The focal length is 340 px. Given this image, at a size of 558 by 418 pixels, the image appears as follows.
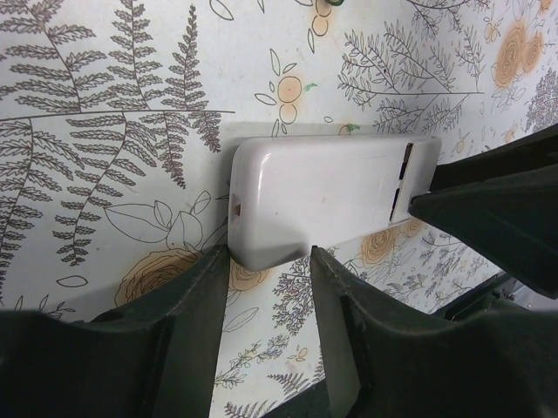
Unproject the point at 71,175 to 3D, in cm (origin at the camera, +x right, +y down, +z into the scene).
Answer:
(-6.2, -1.1, 10.5)

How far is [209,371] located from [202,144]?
0.079m

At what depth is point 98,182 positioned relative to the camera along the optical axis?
0.362 feet

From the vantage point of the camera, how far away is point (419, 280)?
29.2cm

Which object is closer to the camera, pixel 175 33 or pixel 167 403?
pixel 167 403

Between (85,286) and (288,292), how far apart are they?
0.104 metres

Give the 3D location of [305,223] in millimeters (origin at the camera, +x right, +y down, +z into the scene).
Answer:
(14, 5, 147)

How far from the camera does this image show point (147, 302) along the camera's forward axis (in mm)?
84

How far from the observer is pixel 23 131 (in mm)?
94

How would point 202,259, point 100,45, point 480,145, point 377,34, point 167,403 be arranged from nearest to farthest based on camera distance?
point 167,403 → point 100,45 → point 202,259 → point 377,34 → point 480,145

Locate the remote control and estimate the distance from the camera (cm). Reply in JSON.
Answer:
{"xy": [332, 197], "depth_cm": 15.2}

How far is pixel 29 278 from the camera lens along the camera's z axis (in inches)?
4.22

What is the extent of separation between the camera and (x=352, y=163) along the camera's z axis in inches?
6.02

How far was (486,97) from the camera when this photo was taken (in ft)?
0.829

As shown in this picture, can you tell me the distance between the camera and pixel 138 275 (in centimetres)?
13.0

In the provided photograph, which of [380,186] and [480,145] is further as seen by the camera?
[480,145]

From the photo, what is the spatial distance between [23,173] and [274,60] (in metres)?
0.094

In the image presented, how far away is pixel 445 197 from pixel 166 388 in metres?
0.167
